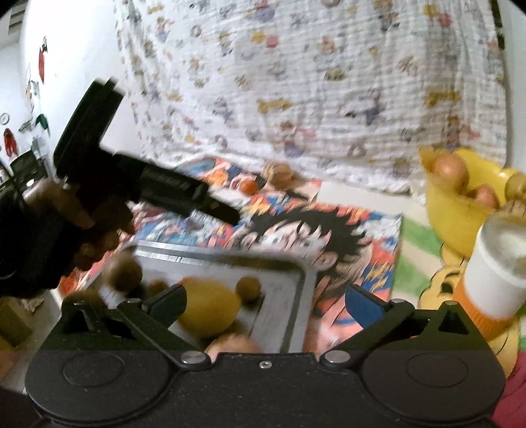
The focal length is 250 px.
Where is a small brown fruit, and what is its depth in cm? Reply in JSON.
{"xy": [248, 288], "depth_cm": 25.2}
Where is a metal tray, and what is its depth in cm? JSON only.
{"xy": [298, 272], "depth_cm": 27.9}
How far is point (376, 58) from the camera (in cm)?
29.4
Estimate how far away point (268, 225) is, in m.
0.374
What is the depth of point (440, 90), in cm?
26.9
